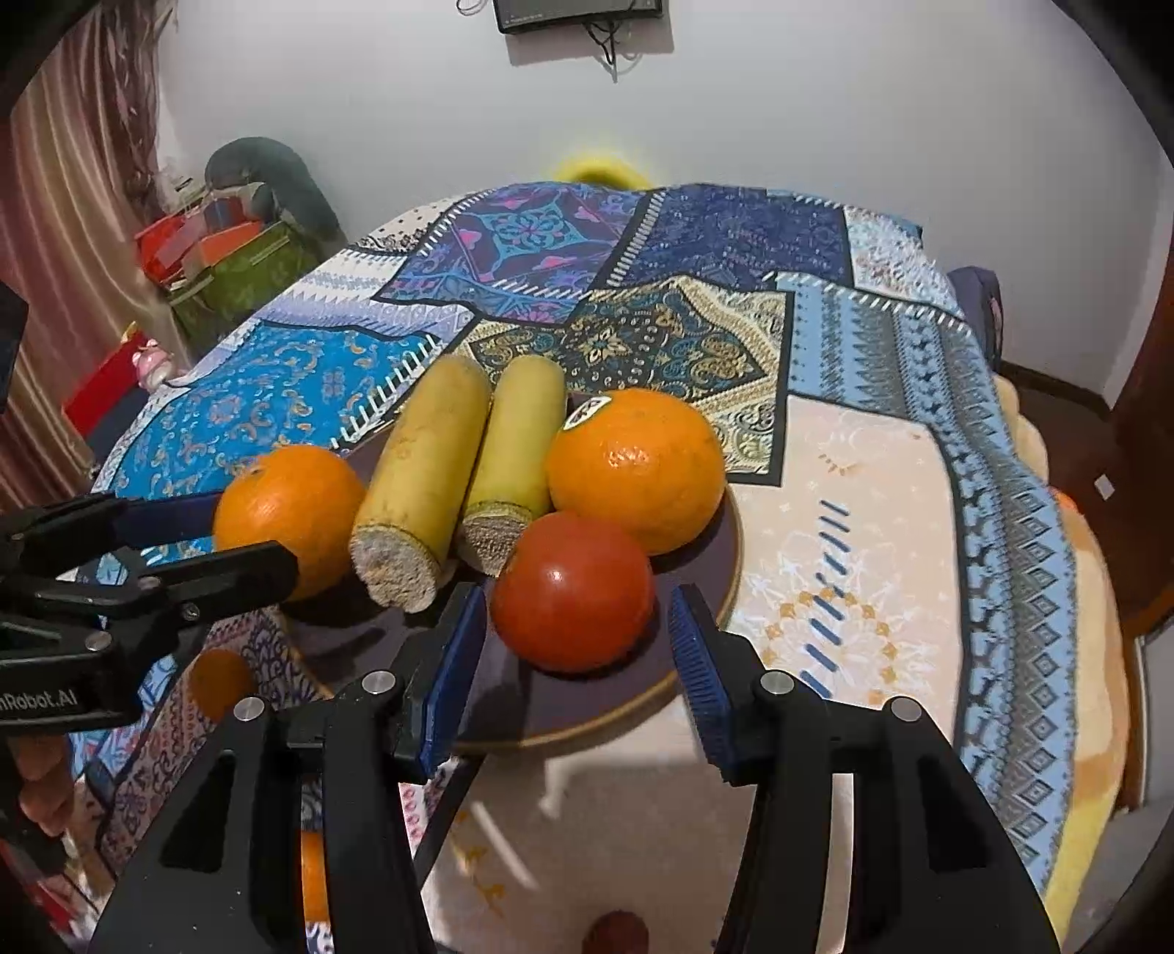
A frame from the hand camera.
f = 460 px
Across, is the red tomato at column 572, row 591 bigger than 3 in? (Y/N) N.
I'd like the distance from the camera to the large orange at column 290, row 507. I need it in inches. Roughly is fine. 5 in.
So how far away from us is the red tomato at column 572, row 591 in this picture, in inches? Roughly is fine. 5 in.
